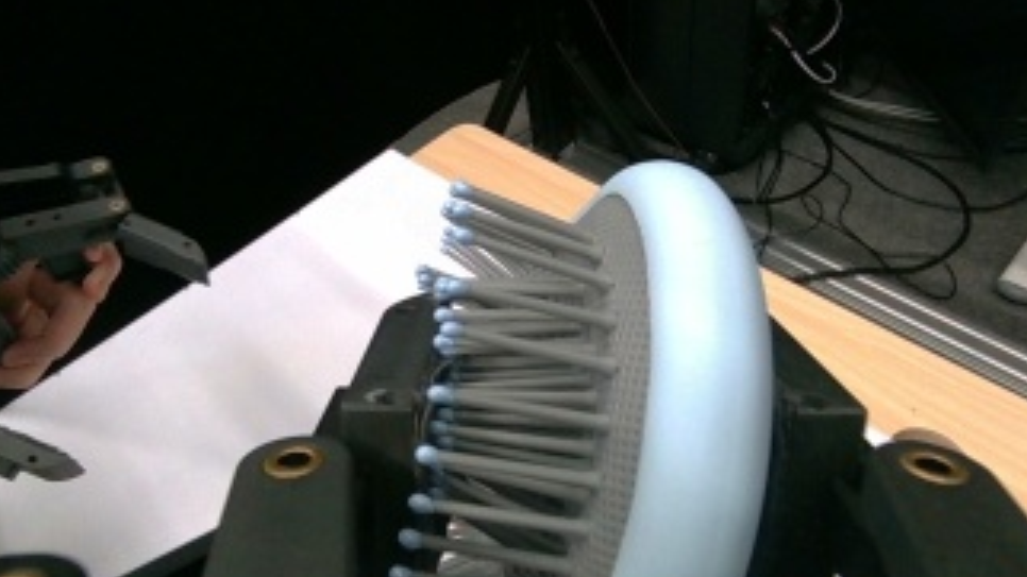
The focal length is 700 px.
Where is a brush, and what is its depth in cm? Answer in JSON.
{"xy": [588, 498], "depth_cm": 7.5}
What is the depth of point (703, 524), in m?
0.07
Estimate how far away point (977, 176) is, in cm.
151.2
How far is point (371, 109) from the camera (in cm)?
149.3
